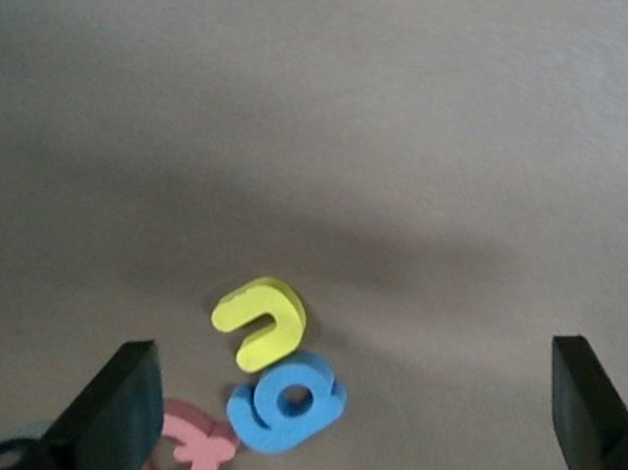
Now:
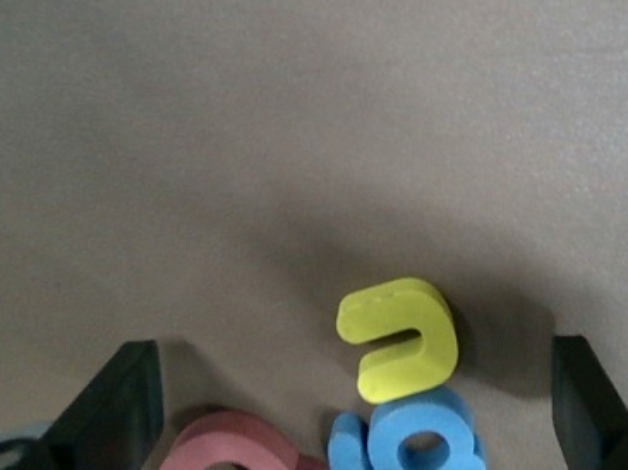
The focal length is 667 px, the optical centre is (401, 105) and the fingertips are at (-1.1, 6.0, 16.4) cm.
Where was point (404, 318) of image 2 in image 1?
[257, 306]
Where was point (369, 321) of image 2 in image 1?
[234, 314]
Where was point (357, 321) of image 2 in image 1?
[226, 315]
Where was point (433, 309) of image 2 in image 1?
[277, 296]
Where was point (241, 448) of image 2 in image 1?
[167, 423]
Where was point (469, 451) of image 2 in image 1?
[327, 394]
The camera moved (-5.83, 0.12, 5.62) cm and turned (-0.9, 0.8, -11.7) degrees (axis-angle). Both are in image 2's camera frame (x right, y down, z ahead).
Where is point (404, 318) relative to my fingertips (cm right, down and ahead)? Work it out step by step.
Same point in image 1: (257, 306)
Lens distortion: small
With the camera's turn undone = (257, 306) rotated by (0.9, -0.8, 11.7) degrees = (211, 261)
Parallax in x = 211 − 404 = -193 px
Pixels from centre = 211 − 401 = -190 px
Depth = (focal length × move right − pixels from centre × move ahead) ÷ parallax = (667 × (-5.83) − (-190) × 5.62) ÷ (-193) = (-3888.61 − (-1067.8)) ÷ (-193) = -2820.81 ÷ (-193) = 14.6 cm
Right of the camera = (x − centre x) × depth ÷ focal length = (404 − 401) × 14.6 ÷ 667 = 0.1 cm
Down from the camera = (y − centre y) × depth ÷ focal length = (318 − 105) × 14.6 ÷ 667 = 4.7 cm
Offset = (right, down, depth) − fingertips = (0.1, 4.7, 14.6) − (-1.1, 6.0, 16.4) = (1.2, -1.3, -1.8) cm
Between the fingers? maybe
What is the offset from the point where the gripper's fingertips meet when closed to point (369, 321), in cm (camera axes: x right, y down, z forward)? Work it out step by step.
Same point in image 1: (234, 314)
Lens distortion: small
With the camera's turn undone = (234, 314) rotated by (0.9, -0.8, 11.7) degrees = (187, 264)
Parallax in x = 187 − 369 = -182 px
Pixels from centre = 187 − 401 = -214 px
Depth = (focal length × move right − pixels from centre × move ahead) ÷ parallax = (667 × (-5.83) − (-214) × 5.62) ÷ (-182) = (-3888.61 − (-1202.68)) ÷ (-182) = -2685.93 ÷ (-182) = 14.8 cm
Right of the camera = (x − centre x) × depth ÷ focal length = (369 − 401) × 14.8 ÷ 667 = -0.7 cm
Down from the camera = (y − centre y) × depth ÷ focal length = (321 − 105) × 14.8 ÷ 667 = 4.8 cm
Offset = (right, down, depth) − fingertips = (-0.7, 4.8, 14.8) − (-1.1, 6.0, 16.4) = (0.4, -1.2, -1.6) cm
Between the fingers? maybe
